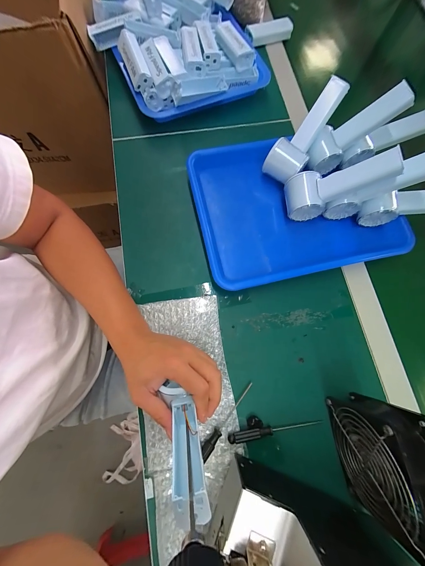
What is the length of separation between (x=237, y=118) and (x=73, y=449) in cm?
126.2

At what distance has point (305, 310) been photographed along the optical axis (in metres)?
0.351

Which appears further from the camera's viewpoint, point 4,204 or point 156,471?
point 156,471

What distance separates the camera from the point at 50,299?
307 mm

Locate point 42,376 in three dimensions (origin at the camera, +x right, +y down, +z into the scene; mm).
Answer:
(-208, 114, 275)

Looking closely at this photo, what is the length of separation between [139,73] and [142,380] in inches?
19.30

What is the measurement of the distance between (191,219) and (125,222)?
111mm

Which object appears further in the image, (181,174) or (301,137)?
(181,174)

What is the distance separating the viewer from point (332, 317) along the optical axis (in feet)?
1.151

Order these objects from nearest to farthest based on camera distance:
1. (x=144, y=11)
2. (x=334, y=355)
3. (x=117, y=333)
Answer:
1. (x=117, y=333)
2. (x=334, y=355)
3. (x=144, y=11)

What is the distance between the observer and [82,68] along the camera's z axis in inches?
16.68

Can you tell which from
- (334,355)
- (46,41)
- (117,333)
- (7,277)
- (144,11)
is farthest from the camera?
(144,11)

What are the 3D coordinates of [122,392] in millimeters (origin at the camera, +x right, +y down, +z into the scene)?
(-177, 216, 444)

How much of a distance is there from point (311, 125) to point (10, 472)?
1417 mm

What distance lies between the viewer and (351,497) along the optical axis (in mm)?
284

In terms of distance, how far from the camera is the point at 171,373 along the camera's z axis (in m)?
0.244

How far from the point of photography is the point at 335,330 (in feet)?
1.138

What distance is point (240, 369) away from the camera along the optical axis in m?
0.325

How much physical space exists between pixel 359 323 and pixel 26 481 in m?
1.233

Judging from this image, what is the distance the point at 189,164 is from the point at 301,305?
0.974 feet

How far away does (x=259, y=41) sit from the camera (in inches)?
19.06

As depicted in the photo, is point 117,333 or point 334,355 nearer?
point 117,333

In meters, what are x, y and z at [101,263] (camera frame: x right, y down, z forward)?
(-0.160, -0.028, 0.327)
